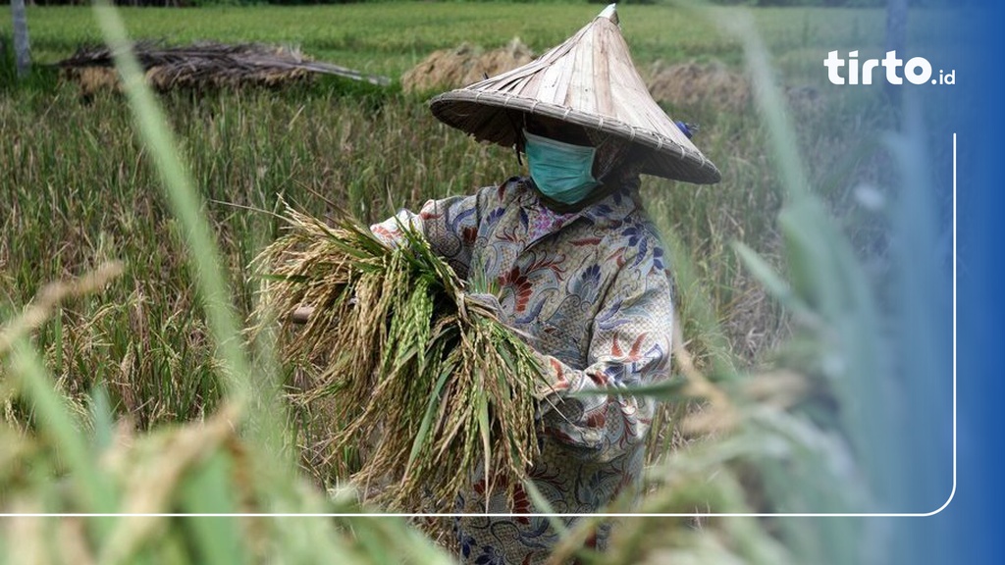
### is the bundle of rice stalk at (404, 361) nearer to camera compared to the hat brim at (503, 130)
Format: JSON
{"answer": true}

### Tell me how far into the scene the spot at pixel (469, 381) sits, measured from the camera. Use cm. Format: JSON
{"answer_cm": 277.3}

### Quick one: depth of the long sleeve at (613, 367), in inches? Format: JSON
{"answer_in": 116.4}

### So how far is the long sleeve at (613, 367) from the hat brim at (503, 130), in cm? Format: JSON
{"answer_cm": 71.8}

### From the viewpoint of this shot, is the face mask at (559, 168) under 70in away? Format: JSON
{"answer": false}

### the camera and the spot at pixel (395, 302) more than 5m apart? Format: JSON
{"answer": false}

